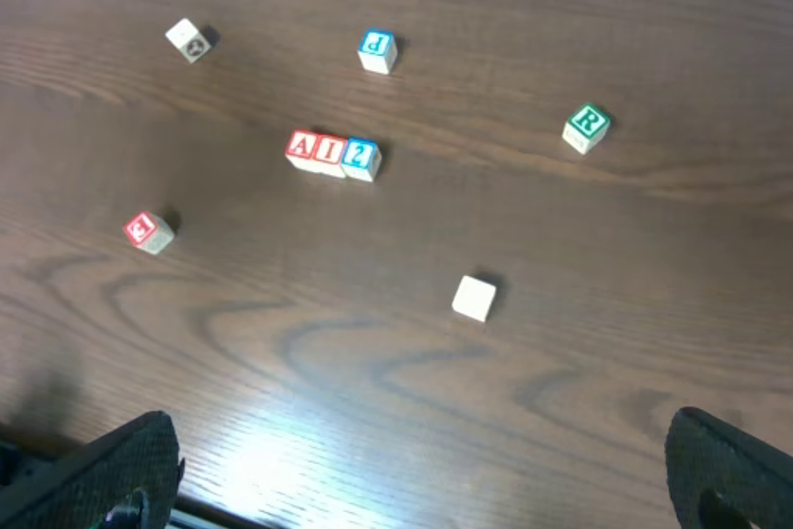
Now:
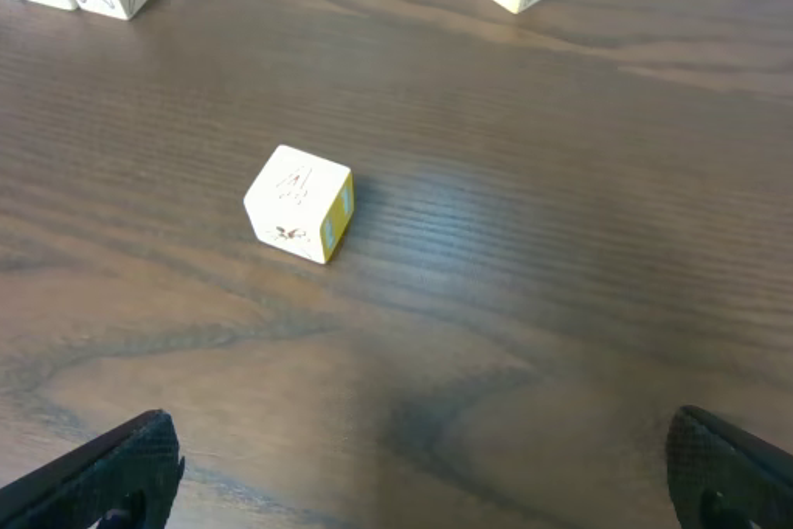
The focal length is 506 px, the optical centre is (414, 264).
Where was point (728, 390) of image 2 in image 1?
[668, 382]
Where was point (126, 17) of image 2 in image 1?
[371, 180]
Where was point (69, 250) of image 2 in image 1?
[376, 316]
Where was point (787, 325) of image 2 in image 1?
[707, 351]
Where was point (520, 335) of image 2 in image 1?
[572, 355]
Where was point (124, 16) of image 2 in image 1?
[370, 179]
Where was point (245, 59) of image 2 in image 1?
[435, 204]
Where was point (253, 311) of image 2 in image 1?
[456, 344]
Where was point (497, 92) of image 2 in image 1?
[569, 216]
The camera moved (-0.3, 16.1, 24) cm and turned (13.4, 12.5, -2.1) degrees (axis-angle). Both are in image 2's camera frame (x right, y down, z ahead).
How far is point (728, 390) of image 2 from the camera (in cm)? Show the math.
In image 1: (668, 382)
Lens distortion: small
With the camera's turn undone = (668, 382) rotated by (-13.4, -12.5, 2.1) degrees = (550, 509)
Parallax in x = 550 - 728 = -178 px
Pixels from centre = 550 - 414 = 136 px
Depth = (focal length * move right - pixels from centre * move ahead) / parallax = (506 * (-0.3) - 136 * 24) / (-178) = (-151.8 - 3264) / (-178) = -3415.8 / (-178) = 19.2 cm
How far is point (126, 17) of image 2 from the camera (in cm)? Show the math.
In image 1: (371, 180)
Lens distortion: small
With the camera's turn undone = (371, 180) rotated by (-13.4, -12.5, 2.1) degrees = (258, 295)
Parallax in y = 295 - 17 = 278 px
Pixels from centre = 295 - 264 = 31 px
Depth = (focal length * move down - pixels from centre * move ahead) / parallax = (506 * 16.1 - 31 * 24) / 278 = (8146.6 - 744) / 278 = 7402.6 / 278 = 26.6 cm
